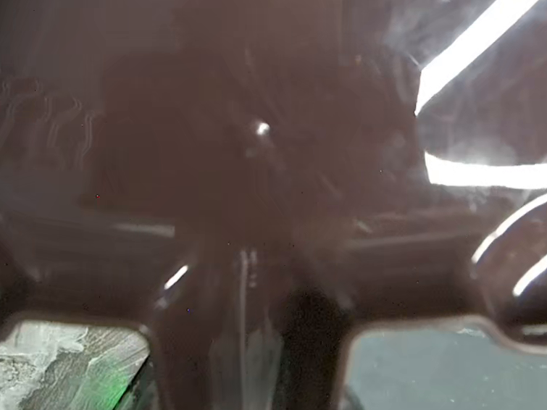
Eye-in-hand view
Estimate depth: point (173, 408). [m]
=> Around 0.075 m.
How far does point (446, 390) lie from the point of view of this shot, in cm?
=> About 37.4 cm from the camera.
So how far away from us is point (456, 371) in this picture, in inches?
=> The depth is 14.4 in.
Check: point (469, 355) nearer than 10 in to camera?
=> no
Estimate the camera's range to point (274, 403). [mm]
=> Close to 78 mm.
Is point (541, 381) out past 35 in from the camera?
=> no
